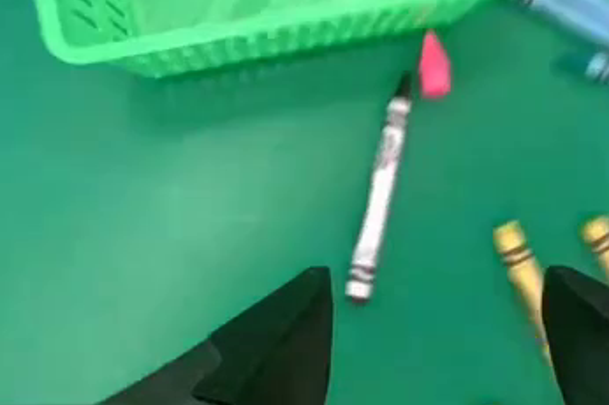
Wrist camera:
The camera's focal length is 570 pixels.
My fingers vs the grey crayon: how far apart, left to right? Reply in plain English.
The lateral move that lines the hand up with the grey crayon is 1.3 centimeters to the left.
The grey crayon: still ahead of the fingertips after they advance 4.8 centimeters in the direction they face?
yes
